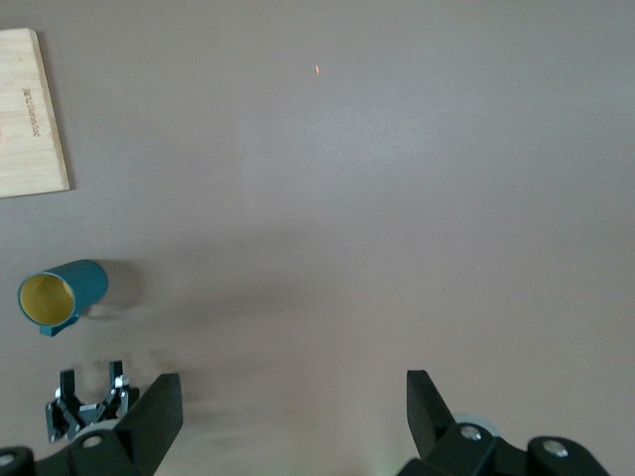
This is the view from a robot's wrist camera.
> If the cup were slid sideways to the farther side edge of the photo, which edge would it reach, right or left?
1. left
2. right
2
> Would the cup be on the left or right hand side of a person looking over the camera's shoulder?
1. left
2. right
1
